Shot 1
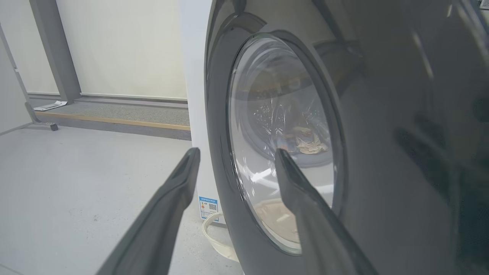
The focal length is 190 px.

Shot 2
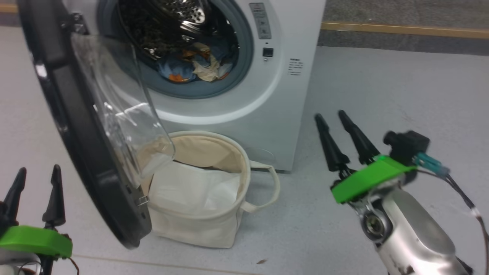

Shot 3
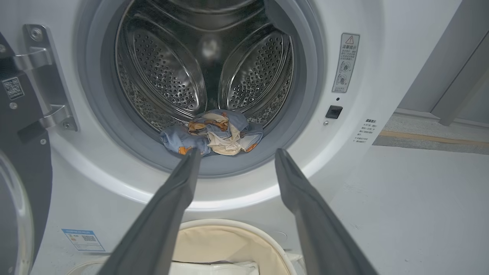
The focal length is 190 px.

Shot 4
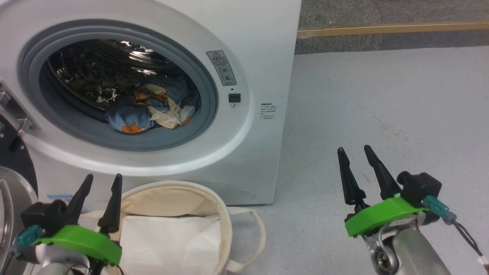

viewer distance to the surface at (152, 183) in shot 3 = 1.2 ft.
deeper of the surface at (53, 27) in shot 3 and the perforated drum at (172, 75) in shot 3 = The perforated drum at (172, 75) in shot 3.
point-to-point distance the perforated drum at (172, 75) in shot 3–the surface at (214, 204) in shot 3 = 1.4 ft.
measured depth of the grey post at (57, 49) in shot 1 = 4.9 ft.
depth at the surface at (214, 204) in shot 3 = 1.3 ft.
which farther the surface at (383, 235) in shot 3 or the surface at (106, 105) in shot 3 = The surface at (383, 235) in shot 3.
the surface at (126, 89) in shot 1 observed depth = 5.5 ft.
